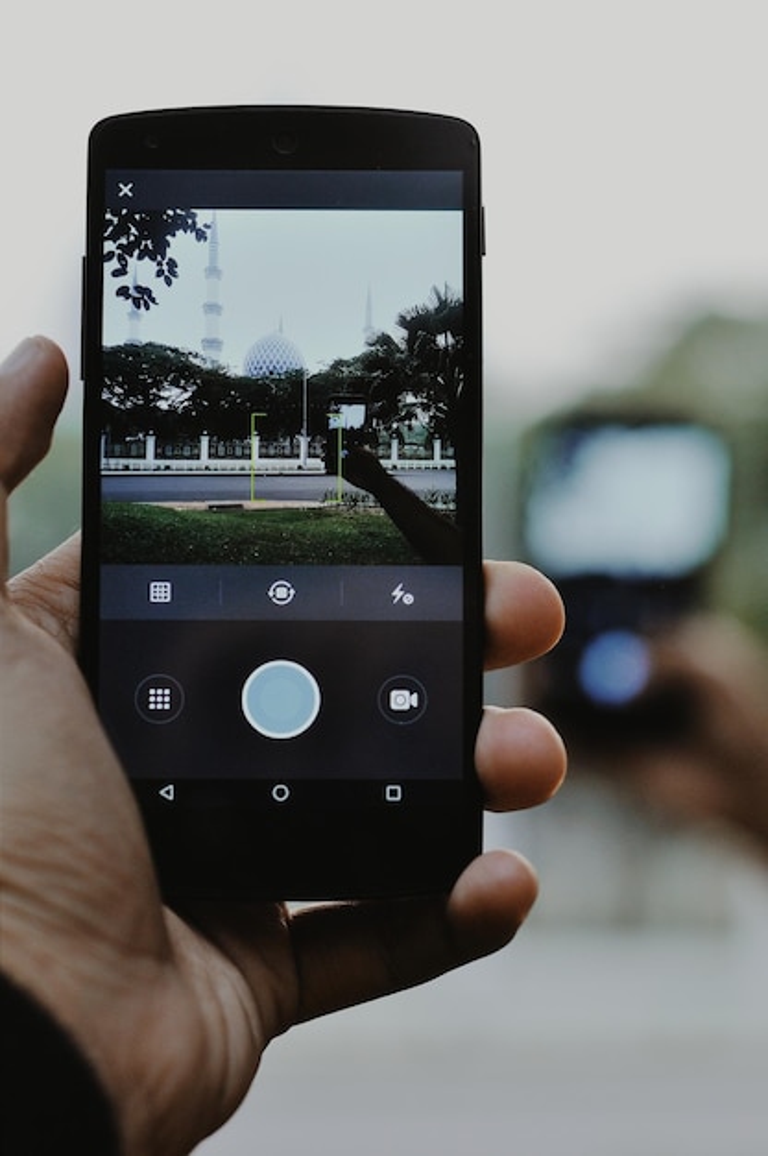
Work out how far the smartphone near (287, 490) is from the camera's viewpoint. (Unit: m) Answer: 0.318m
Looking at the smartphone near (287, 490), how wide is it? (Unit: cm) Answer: 6.8cm
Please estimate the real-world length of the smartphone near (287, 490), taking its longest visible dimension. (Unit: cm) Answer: 13.7cm
